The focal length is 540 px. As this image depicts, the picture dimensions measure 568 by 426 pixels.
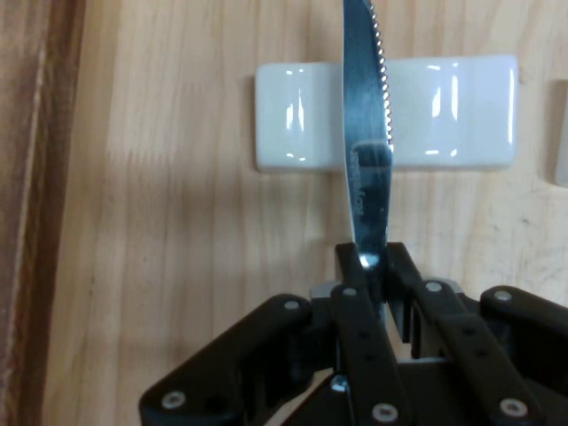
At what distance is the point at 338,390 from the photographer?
0.360 ft

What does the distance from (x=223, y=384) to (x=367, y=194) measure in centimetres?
9.7

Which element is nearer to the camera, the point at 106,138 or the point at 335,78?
the point at 335,78

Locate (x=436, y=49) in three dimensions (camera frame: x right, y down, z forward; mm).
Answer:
(64, -69, 228)

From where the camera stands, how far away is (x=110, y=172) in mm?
243

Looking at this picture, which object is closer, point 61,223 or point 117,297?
point 61,223

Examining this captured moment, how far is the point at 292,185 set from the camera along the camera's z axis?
0.231 m

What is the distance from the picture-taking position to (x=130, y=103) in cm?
24.5

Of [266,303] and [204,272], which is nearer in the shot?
[266,303]

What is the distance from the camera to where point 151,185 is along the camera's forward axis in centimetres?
24.0

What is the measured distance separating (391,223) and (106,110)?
137 millimetres

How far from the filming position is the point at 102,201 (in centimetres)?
24.3

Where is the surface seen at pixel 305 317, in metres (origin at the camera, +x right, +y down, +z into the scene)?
(0.005, 0.027, 0.139)

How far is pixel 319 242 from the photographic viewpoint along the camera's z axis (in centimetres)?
22.7

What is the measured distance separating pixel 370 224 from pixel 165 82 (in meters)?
0.118

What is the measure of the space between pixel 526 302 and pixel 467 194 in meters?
0.087

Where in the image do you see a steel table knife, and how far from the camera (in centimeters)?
[366, 151], 18.4 centimeters

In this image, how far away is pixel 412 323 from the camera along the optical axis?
0.503 ft
